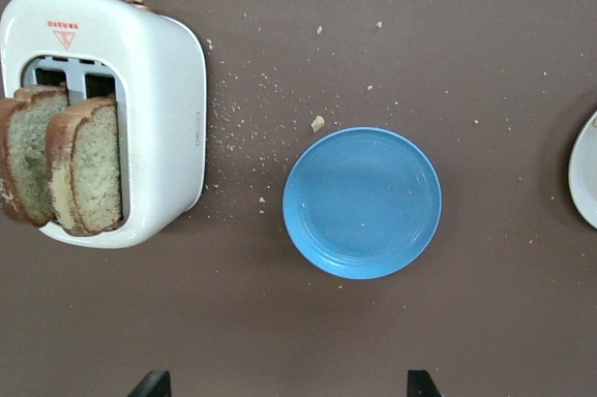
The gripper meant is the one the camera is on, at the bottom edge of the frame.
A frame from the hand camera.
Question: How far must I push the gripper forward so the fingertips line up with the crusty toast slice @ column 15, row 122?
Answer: That'd be 0.135 m.

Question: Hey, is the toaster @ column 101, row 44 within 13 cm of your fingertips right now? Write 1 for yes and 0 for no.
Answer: 0

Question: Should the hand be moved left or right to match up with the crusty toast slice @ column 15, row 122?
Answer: For the crusty toast slice @ column 15, row 122, it's left.

